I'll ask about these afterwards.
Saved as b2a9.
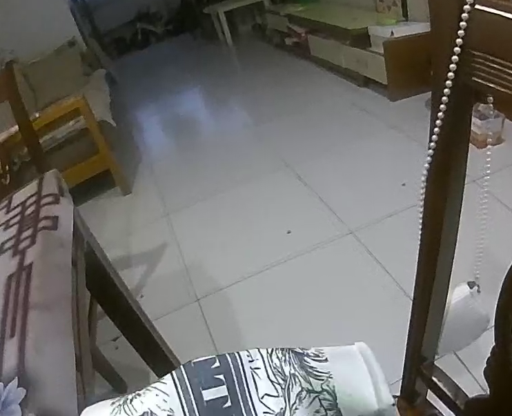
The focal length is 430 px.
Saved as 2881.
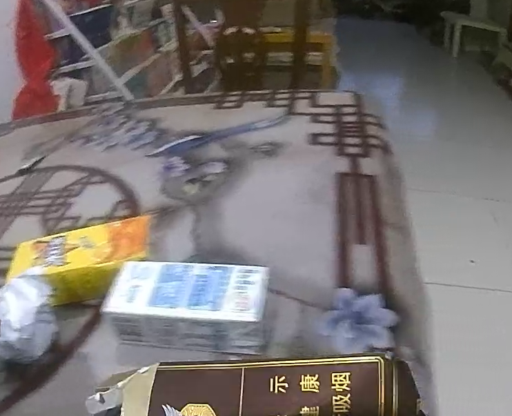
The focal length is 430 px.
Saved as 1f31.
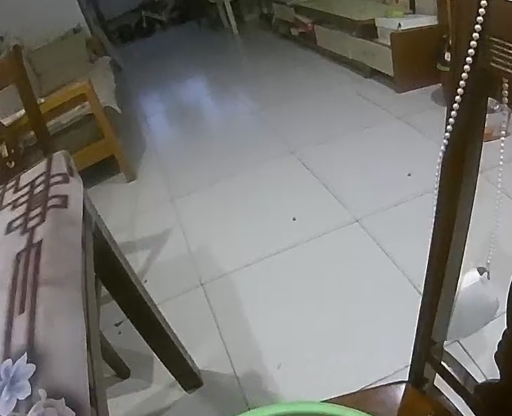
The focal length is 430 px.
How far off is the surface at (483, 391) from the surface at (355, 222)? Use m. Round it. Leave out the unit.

1.1

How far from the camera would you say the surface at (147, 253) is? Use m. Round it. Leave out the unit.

1.7

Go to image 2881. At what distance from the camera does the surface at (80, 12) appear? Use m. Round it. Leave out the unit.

1.1

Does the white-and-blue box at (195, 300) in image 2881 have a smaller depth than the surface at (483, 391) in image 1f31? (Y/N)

Y.

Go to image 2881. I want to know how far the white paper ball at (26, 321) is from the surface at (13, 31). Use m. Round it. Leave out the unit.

1.1

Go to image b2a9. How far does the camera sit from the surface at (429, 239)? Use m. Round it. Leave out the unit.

0.4

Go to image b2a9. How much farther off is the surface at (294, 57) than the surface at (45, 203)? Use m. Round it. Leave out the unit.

2.8

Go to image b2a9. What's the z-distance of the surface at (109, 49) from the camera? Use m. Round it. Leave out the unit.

4.9

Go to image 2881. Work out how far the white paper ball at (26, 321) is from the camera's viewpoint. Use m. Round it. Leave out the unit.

0.3

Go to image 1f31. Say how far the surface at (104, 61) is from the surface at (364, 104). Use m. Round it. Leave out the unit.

2.1

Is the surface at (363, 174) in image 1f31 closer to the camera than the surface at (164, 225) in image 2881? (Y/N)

N.

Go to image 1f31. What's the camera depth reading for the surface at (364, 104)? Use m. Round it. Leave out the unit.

2.3

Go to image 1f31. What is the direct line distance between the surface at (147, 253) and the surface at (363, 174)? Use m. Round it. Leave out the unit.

0.9

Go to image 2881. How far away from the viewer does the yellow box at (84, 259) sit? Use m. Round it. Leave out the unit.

0.3

